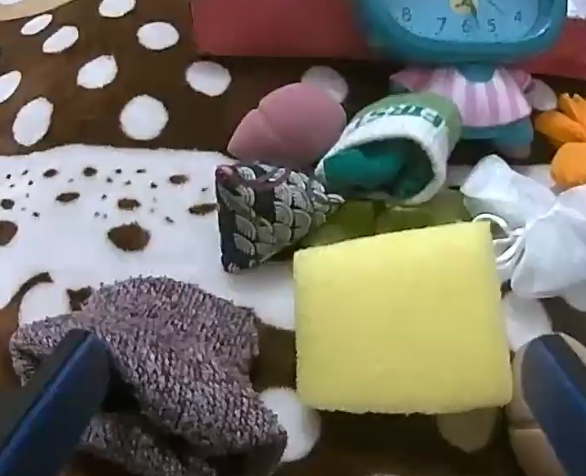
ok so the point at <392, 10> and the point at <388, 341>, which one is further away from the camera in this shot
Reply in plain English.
Of the pair the point at <392, 10> and the point at <388, 341>, the one farther out is the point at <392, 10>.
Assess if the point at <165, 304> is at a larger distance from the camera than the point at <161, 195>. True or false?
false
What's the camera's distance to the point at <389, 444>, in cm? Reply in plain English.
The estimated depth of the point at <389, 444> from the camera is 16.2 centimetres.
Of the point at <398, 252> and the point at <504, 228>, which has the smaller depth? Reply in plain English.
Between the point at <504, 228> and the point at <398, 252>, the nearer to the camera turns out to be the point at <398, 252>.
